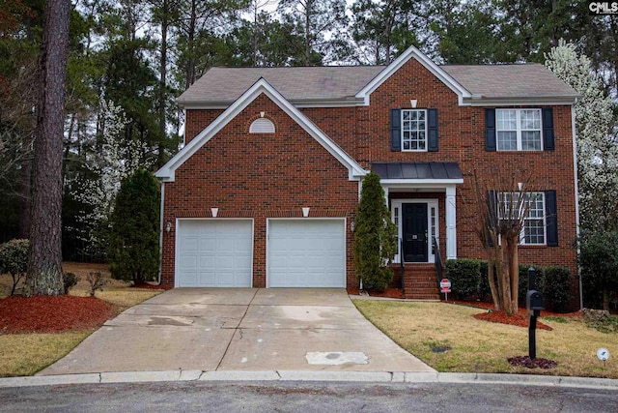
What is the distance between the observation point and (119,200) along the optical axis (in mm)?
14547

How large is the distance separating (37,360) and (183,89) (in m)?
27.9

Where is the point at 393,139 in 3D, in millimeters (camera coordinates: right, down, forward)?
(2768, -2183, 16750)

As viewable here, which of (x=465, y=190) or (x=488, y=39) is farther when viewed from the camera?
(x=488, y=39)

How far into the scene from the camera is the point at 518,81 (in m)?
17.9

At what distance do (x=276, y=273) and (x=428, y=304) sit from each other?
452cm

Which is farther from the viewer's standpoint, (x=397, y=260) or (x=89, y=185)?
(x=89, y=185)

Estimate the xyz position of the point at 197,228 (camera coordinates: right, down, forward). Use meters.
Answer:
(-3.27, 0.65, 15.00)

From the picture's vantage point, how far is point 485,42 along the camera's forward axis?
101ft

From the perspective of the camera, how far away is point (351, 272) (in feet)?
48.0

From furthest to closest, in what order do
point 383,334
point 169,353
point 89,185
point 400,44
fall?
point 400,44 → point 89,185 → point 383,334 → point 169,353

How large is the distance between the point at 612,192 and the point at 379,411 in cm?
1913

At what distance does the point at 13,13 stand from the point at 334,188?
11743mm

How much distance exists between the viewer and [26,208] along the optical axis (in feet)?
71.5

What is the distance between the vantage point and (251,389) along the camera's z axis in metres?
6.25

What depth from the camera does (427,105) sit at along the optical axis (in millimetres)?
16703

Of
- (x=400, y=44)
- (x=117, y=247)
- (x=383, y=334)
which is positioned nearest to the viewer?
(x=383, y=334)

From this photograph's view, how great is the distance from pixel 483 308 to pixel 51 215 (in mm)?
10155

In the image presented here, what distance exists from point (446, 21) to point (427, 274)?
22455 millimetres

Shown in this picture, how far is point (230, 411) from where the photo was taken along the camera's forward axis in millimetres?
5367

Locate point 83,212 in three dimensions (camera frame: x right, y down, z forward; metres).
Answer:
(-10.54, 0.27, 23.89)

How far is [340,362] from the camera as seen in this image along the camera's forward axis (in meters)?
7.45

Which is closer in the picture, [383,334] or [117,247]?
[383,334]
